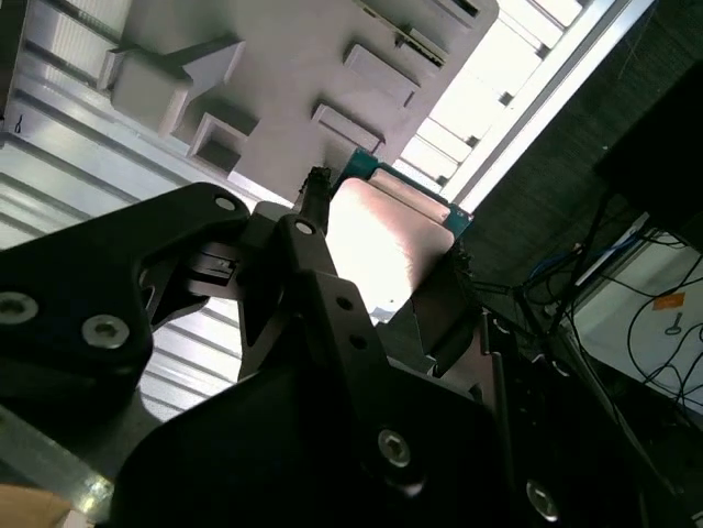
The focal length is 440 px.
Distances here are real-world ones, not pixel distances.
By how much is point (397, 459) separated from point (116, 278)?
0.173 ft

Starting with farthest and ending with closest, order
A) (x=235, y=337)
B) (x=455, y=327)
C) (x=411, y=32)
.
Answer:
(x=235, y=337) > (x=411, y=32) > (x=455, y=327)

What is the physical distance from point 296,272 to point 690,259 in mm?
1490

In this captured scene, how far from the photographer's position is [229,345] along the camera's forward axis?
472 mm

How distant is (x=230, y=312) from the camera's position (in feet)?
1.473

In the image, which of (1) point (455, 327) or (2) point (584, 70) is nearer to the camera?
(1) point (455, 327)

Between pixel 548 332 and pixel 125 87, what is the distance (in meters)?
1.154

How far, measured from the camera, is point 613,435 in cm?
9.2

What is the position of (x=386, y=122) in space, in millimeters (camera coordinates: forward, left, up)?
(337, -28, 108)

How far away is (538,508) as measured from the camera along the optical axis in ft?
0.211

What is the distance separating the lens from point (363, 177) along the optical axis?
5.23 inches

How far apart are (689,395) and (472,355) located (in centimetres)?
189.1

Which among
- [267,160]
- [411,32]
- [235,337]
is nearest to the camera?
[411,32]

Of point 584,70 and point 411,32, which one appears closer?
point 411,32

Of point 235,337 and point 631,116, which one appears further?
point 631,116

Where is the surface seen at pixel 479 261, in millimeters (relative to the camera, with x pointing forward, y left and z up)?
(1396, -416, 2)

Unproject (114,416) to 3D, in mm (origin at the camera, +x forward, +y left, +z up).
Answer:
(62, 34, -22)

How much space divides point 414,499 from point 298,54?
315 mm

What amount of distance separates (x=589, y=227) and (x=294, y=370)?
4.810ft

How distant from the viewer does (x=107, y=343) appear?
0.201 ft

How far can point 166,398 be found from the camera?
1.701ft

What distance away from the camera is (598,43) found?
0.312 meters

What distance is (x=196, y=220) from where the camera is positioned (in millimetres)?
95
